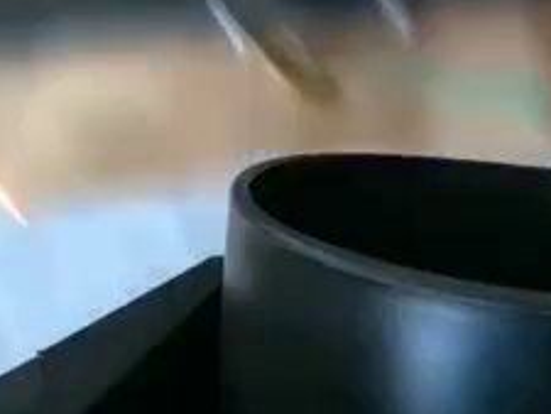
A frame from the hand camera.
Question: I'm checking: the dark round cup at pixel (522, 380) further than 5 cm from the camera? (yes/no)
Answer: Yes.

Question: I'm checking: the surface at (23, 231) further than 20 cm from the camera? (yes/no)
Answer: Yes.

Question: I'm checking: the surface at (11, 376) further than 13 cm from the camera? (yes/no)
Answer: No.

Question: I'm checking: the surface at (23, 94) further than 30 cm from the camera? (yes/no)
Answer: Yes.

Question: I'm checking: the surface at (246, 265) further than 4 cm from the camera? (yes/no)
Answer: Yes.

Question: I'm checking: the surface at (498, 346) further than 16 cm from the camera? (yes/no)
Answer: No.

